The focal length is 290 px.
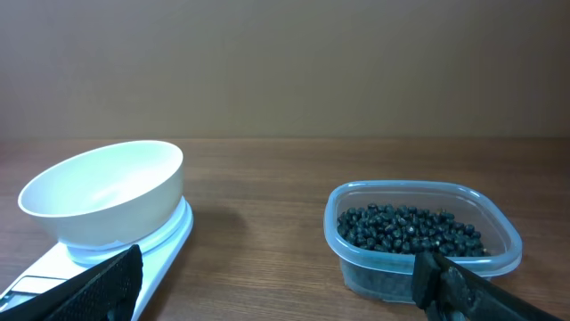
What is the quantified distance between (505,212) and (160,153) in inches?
18.17

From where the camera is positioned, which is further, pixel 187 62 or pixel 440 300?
pixel 187 62

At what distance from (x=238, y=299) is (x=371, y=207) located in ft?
0.56

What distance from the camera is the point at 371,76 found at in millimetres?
543

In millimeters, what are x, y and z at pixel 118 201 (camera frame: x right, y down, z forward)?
(-221, 55, 387)

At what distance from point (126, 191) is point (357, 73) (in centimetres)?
43.9

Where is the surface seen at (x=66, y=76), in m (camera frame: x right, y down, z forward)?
(-0.485, -0.188, 0.642)

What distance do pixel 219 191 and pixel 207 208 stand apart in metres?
0.04

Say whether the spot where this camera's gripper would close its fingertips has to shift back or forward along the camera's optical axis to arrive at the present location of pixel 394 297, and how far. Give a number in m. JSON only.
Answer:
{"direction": "forward", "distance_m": 0.169}

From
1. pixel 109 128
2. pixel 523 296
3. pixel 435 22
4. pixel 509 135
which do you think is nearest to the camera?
pixel 523 296

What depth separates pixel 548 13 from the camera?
456 millimetres

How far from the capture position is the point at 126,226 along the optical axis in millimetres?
286

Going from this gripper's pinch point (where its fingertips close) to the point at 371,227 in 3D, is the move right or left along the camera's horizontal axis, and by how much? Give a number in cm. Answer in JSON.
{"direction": "right", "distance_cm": 8.9}

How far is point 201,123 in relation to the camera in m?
0.65

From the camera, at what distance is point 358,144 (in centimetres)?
57.7

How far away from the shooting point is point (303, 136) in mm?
626

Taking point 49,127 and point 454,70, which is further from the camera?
point 49,127

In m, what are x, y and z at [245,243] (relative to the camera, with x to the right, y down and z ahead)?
(-0.045, 0.103, 0.356)

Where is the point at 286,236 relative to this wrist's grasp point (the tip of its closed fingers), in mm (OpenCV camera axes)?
(6, 61, 267)

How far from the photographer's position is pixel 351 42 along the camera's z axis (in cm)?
52.0

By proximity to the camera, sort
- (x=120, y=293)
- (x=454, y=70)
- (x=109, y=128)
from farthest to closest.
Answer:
(x=109, y=128), (x=454, y=70), (x=120, y=293)

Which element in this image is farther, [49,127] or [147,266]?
[49,127]

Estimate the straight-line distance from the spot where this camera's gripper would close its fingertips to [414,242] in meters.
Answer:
0.22

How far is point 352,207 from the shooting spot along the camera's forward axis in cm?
32.5

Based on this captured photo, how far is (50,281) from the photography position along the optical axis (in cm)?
29.5

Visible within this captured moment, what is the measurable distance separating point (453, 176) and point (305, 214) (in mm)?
249

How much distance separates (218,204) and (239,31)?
1.074 feet
